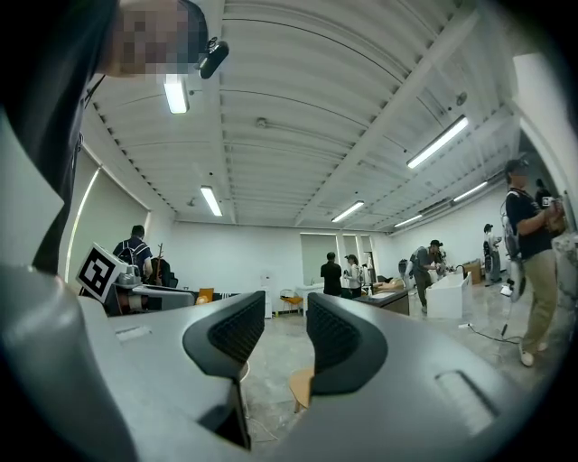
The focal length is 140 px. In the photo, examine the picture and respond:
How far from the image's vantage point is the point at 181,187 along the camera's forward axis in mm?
2411

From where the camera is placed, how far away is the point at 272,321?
2956 mm

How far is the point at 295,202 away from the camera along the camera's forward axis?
3370 mm

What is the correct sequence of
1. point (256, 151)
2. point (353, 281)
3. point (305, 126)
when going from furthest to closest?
point (353, 281), point (256, 151), point (305, 126)

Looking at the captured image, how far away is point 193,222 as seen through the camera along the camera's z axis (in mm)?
3787

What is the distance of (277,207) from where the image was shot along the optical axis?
3596mm

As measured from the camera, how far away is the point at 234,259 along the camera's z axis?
12.330ft

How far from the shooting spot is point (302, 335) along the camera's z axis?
2161 millimetres

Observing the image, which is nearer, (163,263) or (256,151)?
(256,151)

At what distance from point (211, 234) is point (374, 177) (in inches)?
175.23

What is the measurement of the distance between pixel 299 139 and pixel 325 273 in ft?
8.534

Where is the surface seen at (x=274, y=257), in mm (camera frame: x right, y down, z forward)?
(-383, 944, 4057)

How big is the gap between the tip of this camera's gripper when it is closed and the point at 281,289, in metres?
4.088

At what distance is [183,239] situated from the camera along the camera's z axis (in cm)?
354.4

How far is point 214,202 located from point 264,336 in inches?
108.28

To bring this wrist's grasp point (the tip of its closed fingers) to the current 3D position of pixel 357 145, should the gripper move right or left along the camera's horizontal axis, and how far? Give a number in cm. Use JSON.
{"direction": "right", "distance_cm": 101.1}

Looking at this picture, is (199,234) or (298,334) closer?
(298,334)

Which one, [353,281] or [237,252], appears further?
[237,252]

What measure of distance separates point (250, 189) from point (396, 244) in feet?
18.977

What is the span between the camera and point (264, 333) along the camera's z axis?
2283mm

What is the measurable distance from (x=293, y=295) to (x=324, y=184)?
3077 mm

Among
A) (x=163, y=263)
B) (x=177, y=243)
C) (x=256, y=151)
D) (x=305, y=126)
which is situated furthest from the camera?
(x=177, y=243)

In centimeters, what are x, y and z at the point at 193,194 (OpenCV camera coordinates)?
(-211.3, -72.9, 272.0)

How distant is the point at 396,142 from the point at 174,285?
211.72 inches

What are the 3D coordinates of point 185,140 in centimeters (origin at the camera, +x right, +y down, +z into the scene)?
(-139.0, -118.7, 143.7)

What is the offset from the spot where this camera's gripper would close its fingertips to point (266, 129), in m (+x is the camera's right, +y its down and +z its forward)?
(-0.242, -1.271, 1.390)

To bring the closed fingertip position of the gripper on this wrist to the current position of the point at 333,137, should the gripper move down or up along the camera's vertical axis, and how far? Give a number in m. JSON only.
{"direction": "up", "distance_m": 1.270}
